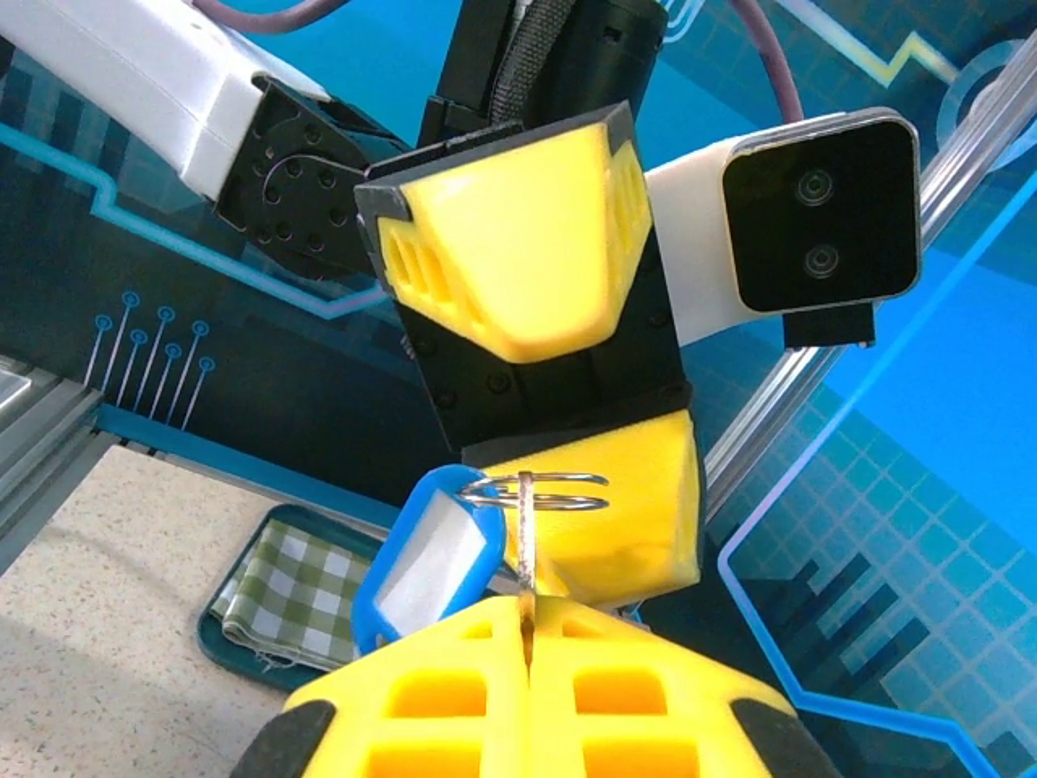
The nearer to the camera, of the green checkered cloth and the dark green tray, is the dark green tray.
